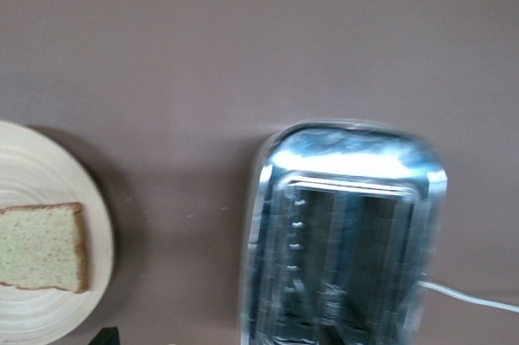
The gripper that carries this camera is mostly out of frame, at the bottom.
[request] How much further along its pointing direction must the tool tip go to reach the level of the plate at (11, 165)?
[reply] 282 mm.
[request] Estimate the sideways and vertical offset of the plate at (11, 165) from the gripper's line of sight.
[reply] Slide 283 mm left and 83 mm up.
